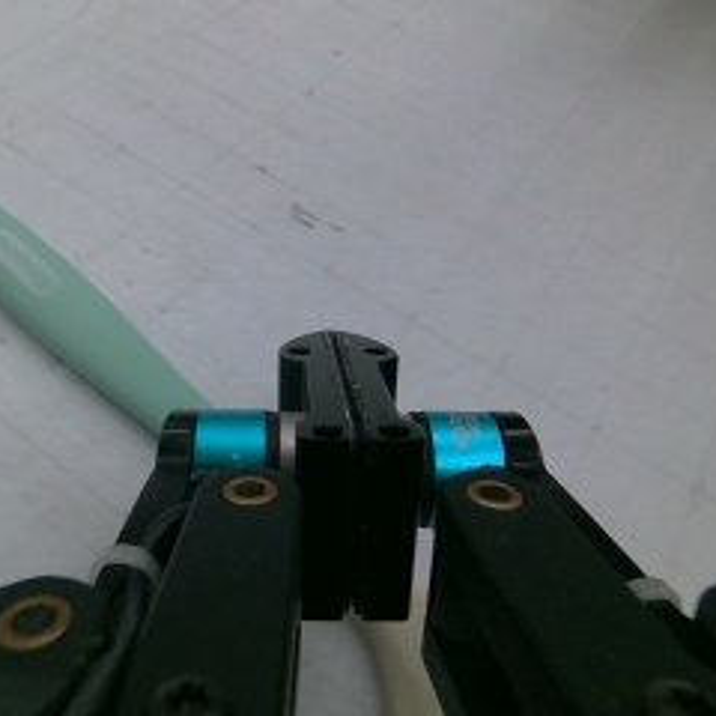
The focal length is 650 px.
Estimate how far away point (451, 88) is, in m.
0.218
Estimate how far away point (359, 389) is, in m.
0.085
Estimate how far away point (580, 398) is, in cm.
15.1
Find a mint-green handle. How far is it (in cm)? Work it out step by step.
Position in the image: (46, 293)
Edge pixels: (35, 335), (88, 283)
Apparent size = sqrt((88 - 35)**2 + (335 - 283)**2) = 74 px
Real size ~ 1.7 cm
Distance = focal length * real size / apparent size = 650 * 1.7 / 74 = 14.9 cm
